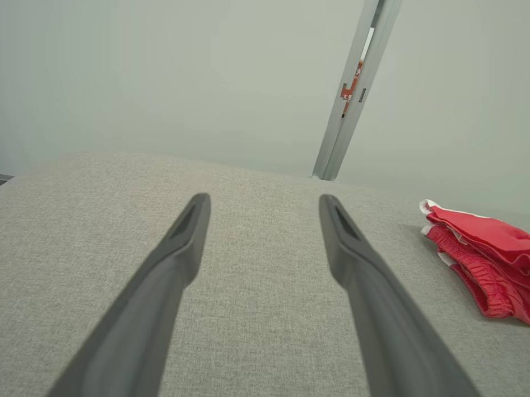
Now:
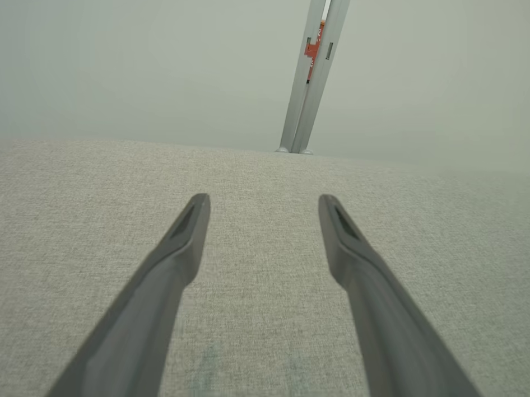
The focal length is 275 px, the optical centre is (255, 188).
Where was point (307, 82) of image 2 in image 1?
[342, 116]
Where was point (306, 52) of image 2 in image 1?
[342, 95]
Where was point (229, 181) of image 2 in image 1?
[275, 197]
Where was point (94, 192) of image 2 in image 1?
[179, 195]
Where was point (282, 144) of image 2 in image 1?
[314, 172]
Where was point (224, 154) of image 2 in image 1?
[270, 176]
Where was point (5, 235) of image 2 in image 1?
[124, 218]
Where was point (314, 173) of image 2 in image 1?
[343, 197]
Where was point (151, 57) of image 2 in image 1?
[211, 92]
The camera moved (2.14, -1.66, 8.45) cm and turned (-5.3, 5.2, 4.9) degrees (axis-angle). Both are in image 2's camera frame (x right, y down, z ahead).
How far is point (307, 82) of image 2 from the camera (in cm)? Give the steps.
Match in image 1: (342, 116)
Lens distortion: small
Without the rotation = (342, 116) rotated by (5.3, -5.2, -4.9) degrees = (310, 84)
Parallax in x = 310 - 307 = 3 px, too small to triangulate
Depth ~ 63.9 cm
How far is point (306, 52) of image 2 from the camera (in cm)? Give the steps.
Match in image 1: (342, 95)
Lens distortion: small
Without the rotation = (342, 95) rotated by (5.3, -5.2, -4.9) degrees = (309, 62)
Parallax in y = 62 - 52 = 10 px
Pixels from centre = 62 - 188 = -126 px
Depth = (focal length * move down - pixels from centre * move ahead) / parallax = (275 * (-1.66) - (-126) * 8.45) / 10 = (-456.5 - (-1064.7)) / 10 = 608.2 / 10 = 60.8 cm
